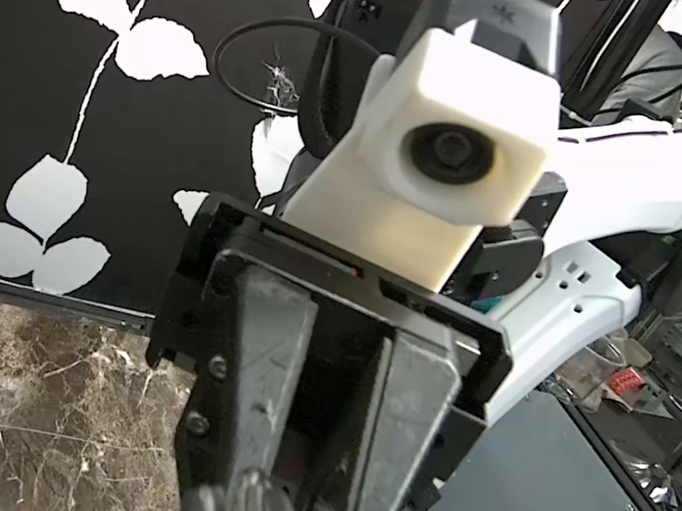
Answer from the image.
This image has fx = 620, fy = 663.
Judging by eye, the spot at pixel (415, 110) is 123 millimetres from the camera.
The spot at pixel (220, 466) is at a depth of 134 millimetres.
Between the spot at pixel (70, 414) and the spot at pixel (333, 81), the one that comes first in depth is the spot at pixel (333, 81).
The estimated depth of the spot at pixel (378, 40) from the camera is 199 millimetres.
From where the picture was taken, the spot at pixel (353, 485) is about 142 millimetres away.
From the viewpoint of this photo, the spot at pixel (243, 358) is 147 millimetres away.
